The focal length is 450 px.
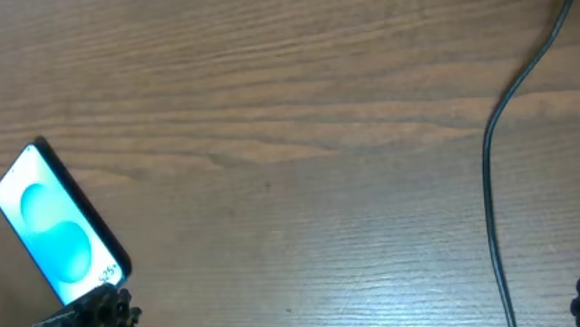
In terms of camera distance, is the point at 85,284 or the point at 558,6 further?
the point at 85,284

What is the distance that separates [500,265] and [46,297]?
15.36 inches

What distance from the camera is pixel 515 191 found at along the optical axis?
0.916 feet

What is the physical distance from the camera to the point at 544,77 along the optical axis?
271mm

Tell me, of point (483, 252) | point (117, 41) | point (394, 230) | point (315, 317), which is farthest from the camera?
point (117, 41)

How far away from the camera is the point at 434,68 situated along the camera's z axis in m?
0.298

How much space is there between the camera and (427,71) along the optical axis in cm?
30.0

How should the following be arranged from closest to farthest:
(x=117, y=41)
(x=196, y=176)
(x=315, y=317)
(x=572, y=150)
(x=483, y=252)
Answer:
1. (x=572, y=150)
2. (x=483, y=252)
3. (x=315, y=317)
4. (x=196, y=176)
5. (x=117, y=41)

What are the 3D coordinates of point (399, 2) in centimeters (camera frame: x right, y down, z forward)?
(7.8, -11.4, 30.7)

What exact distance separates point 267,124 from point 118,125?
0.462 feet

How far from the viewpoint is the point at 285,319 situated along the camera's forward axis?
0.343 m

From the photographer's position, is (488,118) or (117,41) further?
(117,41)

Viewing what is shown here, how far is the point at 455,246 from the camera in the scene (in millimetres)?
294

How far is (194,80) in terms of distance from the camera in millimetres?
373

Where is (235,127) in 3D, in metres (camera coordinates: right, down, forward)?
(-0.041, -0.029, 0.358)

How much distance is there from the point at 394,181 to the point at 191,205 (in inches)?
6.52

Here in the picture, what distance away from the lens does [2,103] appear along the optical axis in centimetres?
45.7

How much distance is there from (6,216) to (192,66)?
0.765ft

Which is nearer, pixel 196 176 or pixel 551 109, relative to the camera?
pixel 551 109

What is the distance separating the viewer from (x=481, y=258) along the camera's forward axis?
0.288 m

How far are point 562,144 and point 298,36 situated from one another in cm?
19.7

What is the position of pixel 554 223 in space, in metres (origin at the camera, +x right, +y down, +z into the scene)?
(0.167, 0.038, 0.270)

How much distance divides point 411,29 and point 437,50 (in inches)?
0.94
